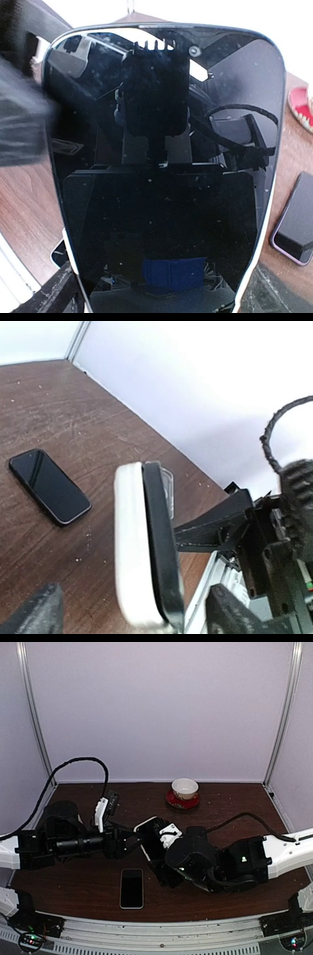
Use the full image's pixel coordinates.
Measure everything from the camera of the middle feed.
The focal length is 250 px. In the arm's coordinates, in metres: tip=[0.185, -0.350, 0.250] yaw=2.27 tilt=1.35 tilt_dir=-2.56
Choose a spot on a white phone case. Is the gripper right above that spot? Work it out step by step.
White phone case: pixel (131, 542)
Where the gripper would land: (134, 598)
Error right in the picture ≈ -0.012 m
Error up in the picture ≈ 0.012 m
Picture right, in the arm's axes = (cos(yaw), sin(yaw)) = (cos(2.27), sin(2.27)) = (-0.644, 0.765)
Picture up, in the arm's axes = (-sin(yaw), cos(yaw)) = (-0.765, -0.644)
Move = error right × picture right + error up × picture up = -0.012 × (-0.644, 0.765) + 0.012 × (-0.765, -0.644) = (-0.001, -0.017) m
Target = tip + move = (0.185, -0.350) + (-0.001, -0.017) = (0.184, -0.367) m
Length of the move = √((-0.001)² + (-0.017)²) = 0.017 m
Lined up (within 0.02 m)? 0.017 < 0.02, so yes
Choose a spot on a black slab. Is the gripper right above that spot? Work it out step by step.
Black slab: pixel (161, 542)
Where the gripper would land: (134, 598)
Error right in the picture ≈ -0.002 m
Error up in the picture ≈ 0.011 m
Picture right, in the arm's axes = (cos(yaw), sin(yaw)) = (cos(2.27), sin(2.27)) = (-0.644, 0.765)
Picture up, in the arm's axes = (-sin(yaw), cos(yaw)) = (-0.765, -0.644)
Move = error right × picture right + error up × picture up = -0.002 × (-0.644, 0.765) + 0.011 × (-0.765, -0.644) = (-0.007, -0.009) m
Target = tip + move = (0.185, -0.350) + (-0.007, -0.009) = (0.178, -0.359) m
Length of the move = √((-0.007)² + (-0.009)²) = 0.011 m
Lined up (within 0.02 m)? 0.011 < 0.02, so yes
